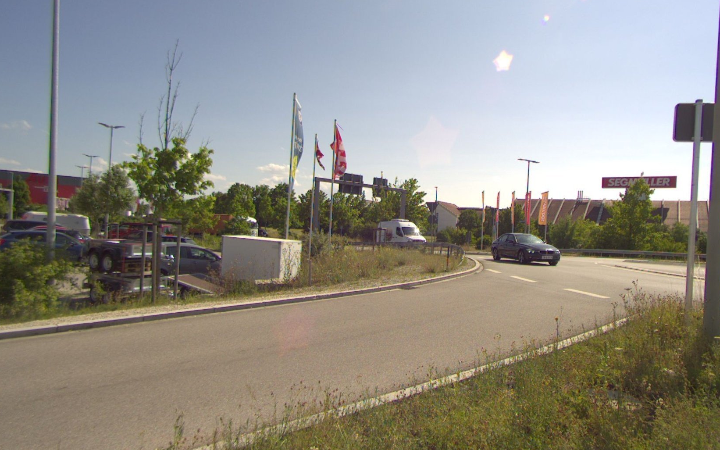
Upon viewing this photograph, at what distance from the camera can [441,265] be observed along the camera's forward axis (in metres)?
15.0

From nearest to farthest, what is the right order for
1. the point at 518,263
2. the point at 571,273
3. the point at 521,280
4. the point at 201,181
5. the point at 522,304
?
1. the point at 522,304
2. the point at 201,181
3. the point at 521,280
4. the point at 571,273
5. the point at 518,263

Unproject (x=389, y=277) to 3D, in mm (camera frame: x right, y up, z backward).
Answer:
(788, -1340, -11490)

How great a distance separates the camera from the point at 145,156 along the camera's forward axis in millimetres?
9728

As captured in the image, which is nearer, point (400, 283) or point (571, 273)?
point (400, 283)

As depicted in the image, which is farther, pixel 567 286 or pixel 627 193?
pixel 627 193

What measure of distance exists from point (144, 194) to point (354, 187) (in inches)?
1505

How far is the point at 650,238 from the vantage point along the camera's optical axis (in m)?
49.5

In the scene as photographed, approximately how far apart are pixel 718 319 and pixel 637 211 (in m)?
50.6

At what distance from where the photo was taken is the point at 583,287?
10.3 m

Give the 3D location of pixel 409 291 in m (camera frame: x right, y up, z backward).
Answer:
(1.11, -1.41, -9.50)

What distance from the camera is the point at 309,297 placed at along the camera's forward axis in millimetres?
8672

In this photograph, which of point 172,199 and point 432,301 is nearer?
point 432,301

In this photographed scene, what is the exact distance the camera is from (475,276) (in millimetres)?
12391

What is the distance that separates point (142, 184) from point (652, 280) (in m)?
13.8

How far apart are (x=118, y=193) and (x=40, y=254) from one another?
63.0 feet

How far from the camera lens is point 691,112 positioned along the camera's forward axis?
5.52 metres

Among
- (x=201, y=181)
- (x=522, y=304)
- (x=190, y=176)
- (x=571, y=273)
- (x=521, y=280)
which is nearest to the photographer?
(x=522, y=304)

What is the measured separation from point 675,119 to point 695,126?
0.81ft

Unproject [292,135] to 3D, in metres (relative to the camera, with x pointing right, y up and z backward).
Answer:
(-2.93, 3.79, -19.22)

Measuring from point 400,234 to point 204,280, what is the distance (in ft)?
82.6

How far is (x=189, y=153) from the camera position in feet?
33.6

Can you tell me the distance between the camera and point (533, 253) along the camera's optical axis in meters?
19.7
